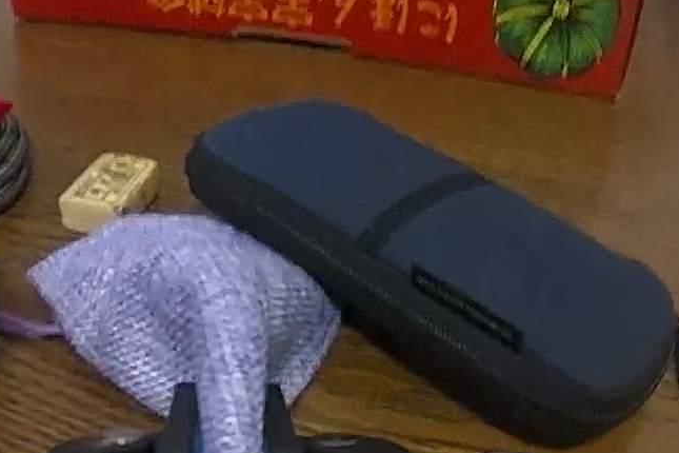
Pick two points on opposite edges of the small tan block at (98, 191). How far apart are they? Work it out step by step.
Physical span ≈ 3.5 cm
Edges: (60, 207), (157, 168)
Apparent span = sqrt((157 - 60)^2 + (207 - 168)^2) = 105 px
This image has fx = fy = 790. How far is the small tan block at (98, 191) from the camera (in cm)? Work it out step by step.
Distance from the camera = focal length * physical span / apparent span = 790 * 3.5 / 105 = 26.3 cm
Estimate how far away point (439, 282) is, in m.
0.177
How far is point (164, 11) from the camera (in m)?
0.395
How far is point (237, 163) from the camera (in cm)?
22.1
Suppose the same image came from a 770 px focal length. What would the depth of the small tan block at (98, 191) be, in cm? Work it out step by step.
Distance from the camera = focal length * physical span / apparent span = 770 * 3.5 / 105 = 25.7 cm
